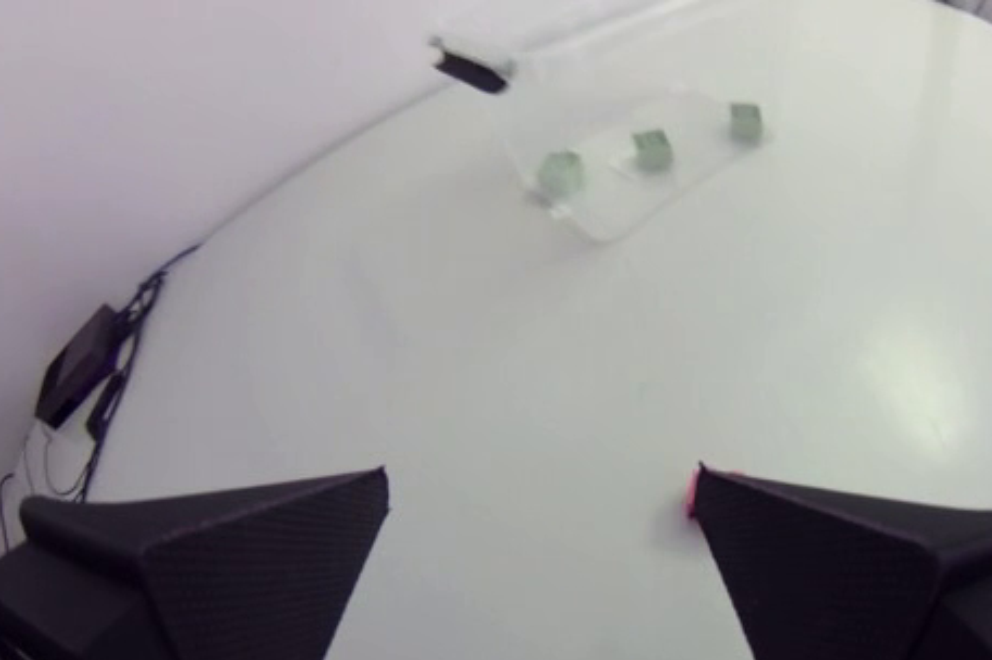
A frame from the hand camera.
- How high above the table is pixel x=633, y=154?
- Its height is 4.9 centimetres.
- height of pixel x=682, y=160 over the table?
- Its height is 2.5 centimetres.
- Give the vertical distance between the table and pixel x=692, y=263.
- Its height is 0.0 centimetres.
